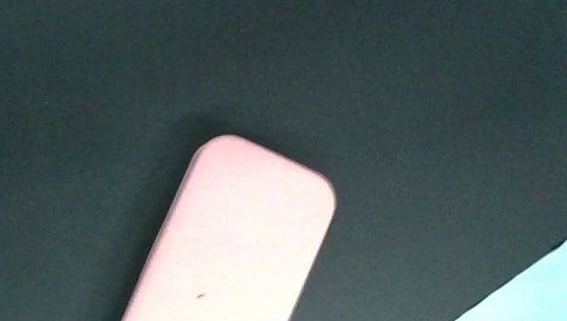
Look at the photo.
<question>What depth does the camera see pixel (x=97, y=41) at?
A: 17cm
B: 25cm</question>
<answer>B</answer>
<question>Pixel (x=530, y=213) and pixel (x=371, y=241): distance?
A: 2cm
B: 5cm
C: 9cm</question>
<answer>C</answer>
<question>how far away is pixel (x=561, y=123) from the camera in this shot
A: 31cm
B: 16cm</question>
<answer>A</answer>
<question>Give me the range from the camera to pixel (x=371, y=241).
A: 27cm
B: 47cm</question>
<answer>A</answer>
